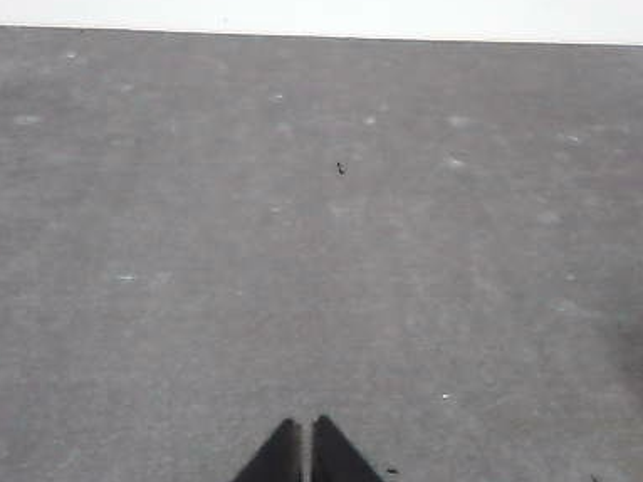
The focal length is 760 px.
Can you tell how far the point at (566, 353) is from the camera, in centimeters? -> Maybe 33.4 cm.
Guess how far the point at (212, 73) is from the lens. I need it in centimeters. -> The depth is 60.8 cm.
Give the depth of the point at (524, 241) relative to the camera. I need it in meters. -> Close to 0.413 m.
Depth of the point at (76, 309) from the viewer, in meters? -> That's 0.338 m.
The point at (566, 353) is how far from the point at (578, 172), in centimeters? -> Somewhere around 19.0 cm.
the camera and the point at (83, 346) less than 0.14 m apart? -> No.
